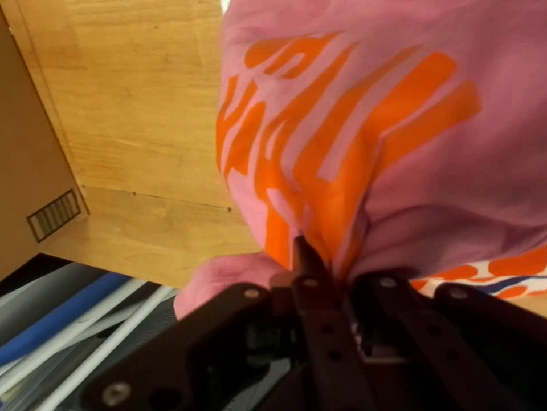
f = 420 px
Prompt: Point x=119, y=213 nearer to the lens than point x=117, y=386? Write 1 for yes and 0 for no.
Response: 0

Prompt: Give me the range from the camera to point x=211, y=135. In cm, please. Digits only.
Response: 44.0

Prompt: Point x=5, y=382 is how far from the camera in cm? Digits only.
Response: 86.3

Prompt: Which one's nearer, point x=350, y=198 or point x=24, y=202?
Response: point x=350, y=198

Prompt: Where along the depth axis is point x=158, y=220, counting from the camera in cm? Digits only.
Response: 54.4

